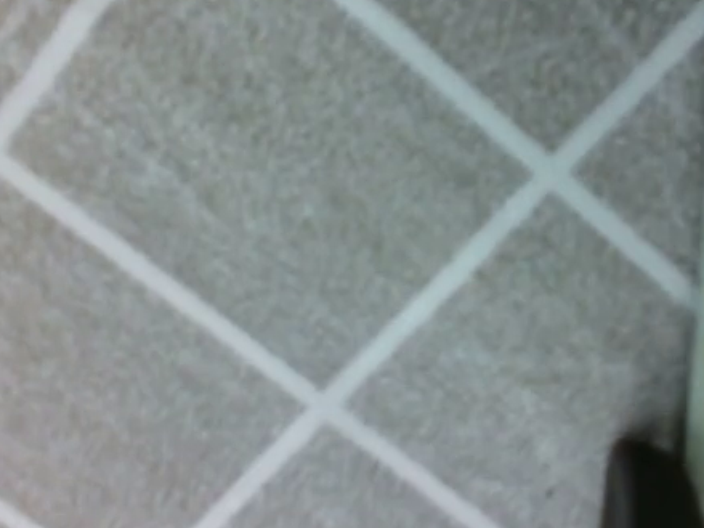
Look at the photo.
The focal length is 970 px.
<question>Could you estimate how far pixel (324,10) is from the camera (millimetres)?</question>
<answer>Looks like 104 millimetres.</answer>
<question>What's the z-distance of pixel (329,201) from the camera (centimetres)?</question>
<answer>That's 11.1 centimetres.</answer>
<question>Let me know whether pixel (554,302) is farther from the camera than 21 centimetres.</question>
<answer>No.</answer>
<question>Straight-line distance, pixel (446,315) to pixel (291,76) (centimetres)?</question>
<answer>3.3 centimetres</answer>
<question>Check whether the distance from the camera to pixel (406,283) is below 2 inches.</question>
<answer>No.</answer>
